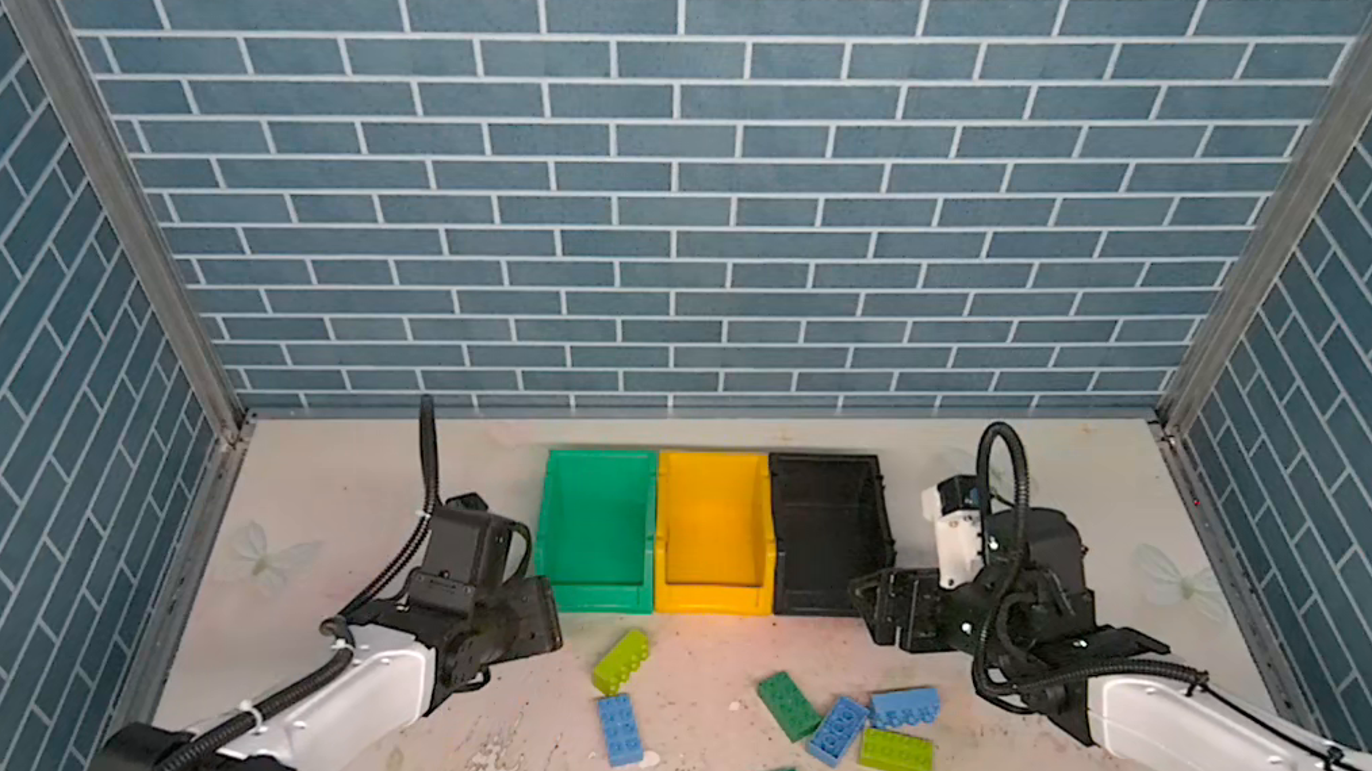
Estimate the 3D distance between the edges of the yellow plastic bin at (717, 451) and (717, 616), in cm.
19.2
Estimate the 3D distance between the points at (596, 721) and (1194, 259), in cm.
82.4
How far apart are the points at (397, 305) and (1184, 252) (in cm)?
88.3
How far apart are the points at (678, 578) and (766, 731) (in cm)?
18.6
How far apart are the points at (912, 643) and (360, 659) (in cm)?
44.1
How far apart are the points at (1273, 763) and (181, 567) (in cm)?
108.0
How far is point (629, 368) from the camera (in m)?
1.215
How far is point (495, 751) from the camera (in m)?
0.951
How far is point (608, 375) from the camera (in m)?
1.230
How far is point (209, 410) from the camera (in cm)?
123.4
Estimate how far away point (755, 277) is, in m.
1.113
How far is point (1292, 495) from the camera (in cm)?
105.6
